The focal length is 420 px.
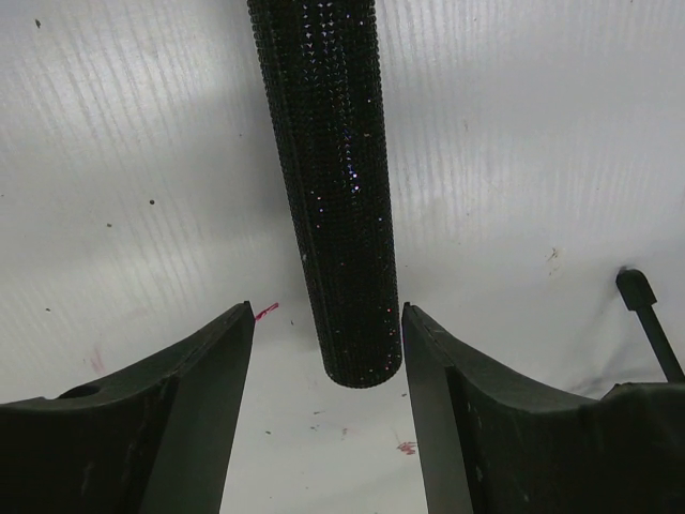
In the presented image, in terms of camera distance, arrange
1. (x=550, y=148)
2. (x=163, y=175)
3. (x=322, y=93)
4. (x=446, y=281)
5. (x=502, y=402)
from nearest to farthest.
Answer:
(x=502, y=402), (x=322, y=93), (x=163, y=175), (x=550, y=148), (x=446, y=281)

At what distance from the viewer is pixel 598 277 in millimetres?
236

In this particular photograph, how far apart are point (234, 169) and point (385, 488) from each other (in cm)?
24.3

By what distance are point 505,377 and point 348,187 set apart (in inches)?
3.26

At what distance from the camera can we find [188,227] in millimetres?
178

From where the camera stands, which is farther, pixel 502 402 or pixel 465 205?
pixel 465 205

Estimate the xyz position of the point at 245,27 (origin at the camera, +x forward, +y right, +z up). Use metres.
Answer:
(0.147, -0.035, 0.083)

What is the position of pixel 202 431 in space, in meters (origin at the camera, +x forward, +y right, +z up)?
(0.097, -0.033, -0.039)

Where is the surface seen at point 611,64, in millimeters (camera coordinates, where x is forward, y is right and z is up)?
(179, 115, 85)

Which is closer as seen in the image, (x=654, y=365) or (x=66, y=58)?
(x=66, y=58)

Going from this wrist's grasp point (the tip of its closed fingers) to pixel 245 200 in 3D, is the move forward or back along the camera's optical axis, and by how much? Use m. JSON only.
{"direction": "forward", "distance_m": 0.028}

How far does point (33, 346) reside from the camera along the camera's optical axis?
0.190 m

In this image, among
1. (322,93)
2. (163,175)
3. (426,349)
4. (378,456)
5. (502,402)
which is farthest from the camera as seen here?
(378,456)

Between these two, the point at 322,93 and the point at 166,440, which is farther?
the point at 322,93

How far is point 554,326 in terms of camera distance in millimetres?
248

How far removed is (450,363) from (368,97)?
8.6 centimetres

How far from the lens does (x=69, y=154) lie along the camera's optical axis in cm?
15.5

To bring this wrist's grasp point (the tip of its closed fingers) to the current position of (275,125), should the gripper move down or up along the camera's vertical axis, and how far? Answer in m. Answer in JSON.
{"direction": "up", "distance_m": 0.065}

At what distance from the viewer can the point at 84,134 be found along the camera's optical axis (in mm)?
153

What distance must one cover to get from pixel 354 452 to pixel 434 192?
175mm

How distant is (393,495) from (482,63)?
0.917 ft

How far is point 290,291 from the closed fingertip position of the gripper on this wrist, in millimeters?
57

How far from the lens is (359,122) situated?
13.4 centimetres

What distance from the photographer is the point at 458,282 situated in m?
0.219

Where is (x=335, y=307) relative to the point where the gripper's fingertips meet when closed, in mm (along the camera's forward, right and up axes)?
(21, 2, 0)

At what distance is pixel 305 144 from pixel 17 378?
0.180m

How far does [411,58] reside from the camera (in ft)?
0.533
